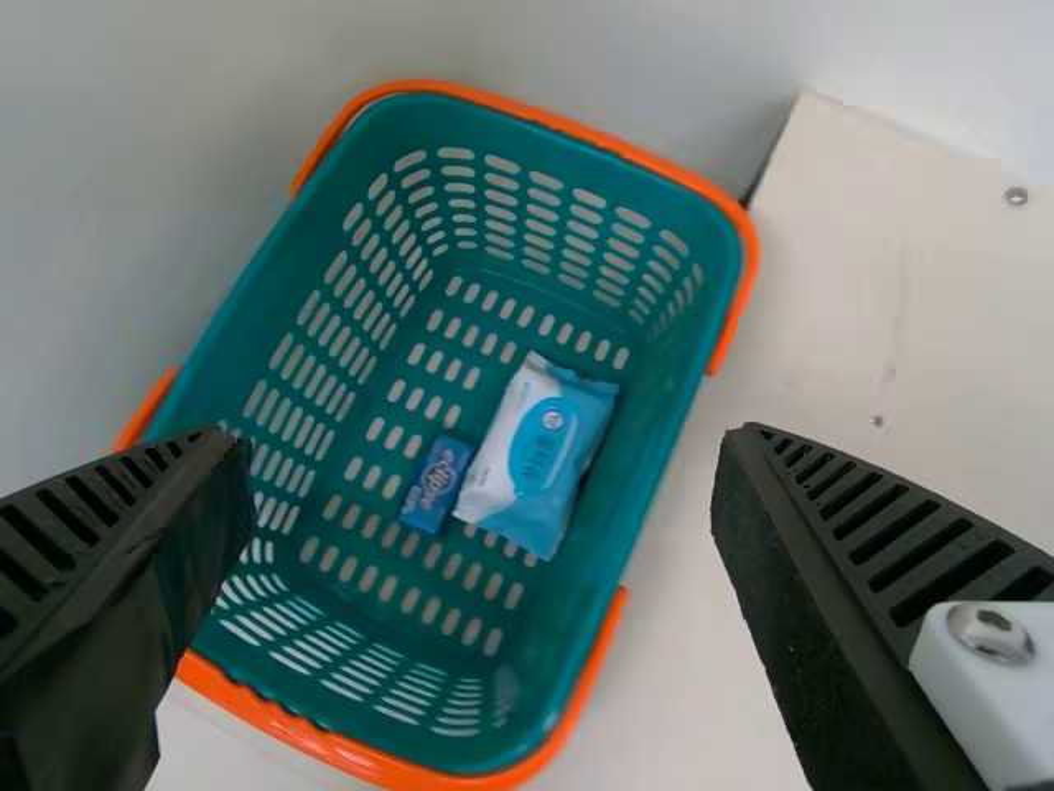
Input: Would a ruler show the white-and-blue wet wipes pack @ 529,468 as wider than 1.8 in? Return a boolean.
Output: true
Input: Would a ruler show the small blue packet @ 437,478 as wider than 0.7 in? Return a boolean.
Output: true
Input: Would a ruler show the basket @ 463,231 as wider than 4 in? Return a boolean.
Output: true
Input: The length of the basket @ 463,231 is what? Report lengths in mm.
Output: 388 mm
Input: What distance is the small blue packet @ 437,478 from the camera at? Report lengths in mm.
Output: 510 mm
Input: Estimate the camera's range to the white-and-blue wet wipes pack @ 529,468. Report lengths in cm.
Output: 48.6 cm
